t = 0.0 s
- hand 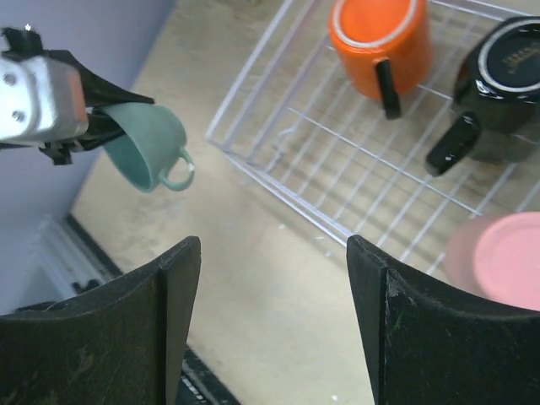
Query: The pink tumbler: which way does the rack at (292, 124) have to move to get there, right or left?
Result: right
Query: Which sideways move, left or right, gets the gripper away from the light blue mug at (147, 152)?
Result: right
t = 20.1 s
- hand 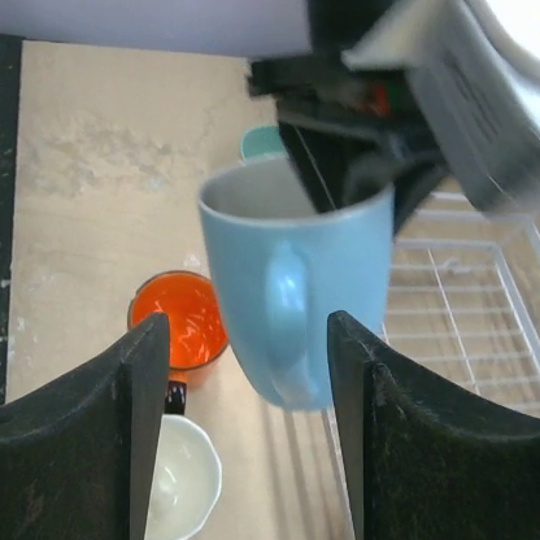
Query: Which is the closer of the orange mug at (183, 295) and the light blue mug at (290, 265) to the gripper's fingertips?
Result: the light blue mug
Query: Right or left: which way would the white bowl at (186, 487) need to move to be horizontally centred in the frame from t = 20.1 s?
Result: right
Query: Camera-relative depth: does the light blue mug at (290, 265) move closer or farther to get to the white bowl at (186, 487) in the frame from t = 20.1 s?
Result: farther
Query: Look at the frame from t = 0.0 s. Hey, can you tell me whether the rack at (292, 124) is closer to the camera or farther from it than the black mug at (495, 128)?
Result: farther
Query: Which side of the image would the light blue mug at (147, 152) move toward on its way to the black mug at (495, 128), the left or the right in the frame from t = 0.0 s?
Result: right
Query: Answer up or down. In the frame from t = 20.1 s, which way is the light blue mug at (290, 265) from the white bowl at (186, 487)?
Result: up
